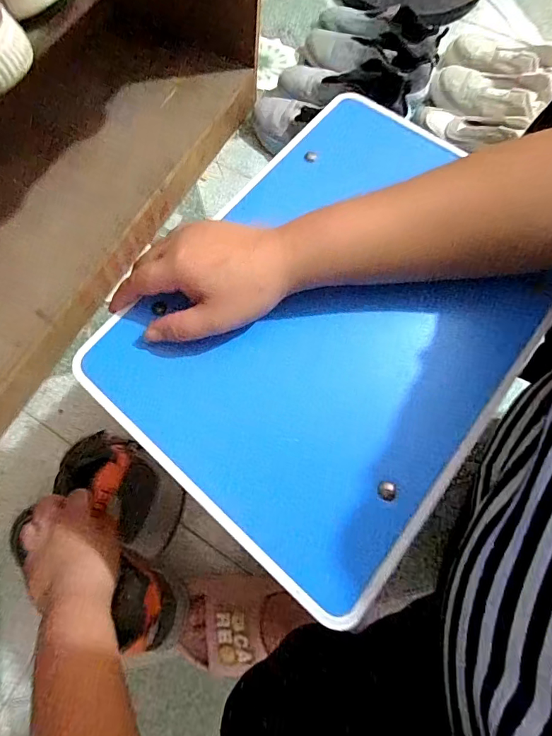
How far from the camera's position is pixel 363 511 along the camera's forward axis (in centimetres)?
30.1

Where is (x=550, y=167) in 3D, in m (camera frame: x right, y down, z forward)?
(0.156, -0.120, 0.266)

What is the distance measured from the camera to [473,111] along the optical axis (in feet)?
2.79

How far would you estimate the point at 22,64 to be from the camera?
1.022 feet

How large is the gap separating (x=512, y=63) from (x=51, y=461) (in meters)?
1.10

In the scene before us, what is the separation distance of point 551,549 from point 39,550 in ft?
1.23

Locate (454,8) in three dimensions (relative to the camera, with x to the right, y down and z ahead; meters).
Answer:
(0.395, -0.811, 0.936)

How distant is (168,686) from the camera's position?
2.143 feet

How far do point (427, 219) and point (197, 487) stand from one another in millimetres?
223

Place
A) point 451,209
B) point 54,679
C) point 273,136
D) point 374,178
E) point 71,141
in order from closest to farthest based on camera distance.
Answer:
point 451,209 < point 54,679 < point 374,178 < point 71,141 < point 273,136

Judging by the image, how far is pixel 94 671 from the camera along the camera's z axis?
315mm

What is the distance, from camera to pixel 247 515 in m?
0.29

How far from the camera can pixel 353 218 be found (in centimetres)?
28.8

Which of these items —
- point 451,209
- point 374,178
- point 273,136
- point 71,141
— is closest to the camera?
point 451,209

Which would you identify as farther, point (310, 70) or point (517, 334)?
point (310, 70)

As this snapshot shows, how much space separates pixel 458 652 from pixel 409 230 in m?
0.23

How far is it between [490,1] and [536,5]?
0.13m

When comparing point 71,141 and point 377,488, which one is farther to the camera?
point 71,141

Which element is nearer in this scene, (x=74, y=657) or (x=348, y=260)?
(x=348, y=260)

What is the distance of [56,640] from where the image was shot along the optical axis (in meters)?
0.33

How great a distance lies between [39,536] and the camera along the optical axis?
404mm

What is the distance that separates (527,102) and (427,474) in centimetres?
85.1

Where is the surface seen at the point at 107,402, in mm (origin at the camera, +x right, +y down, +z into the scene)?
(-117, 21, 296)
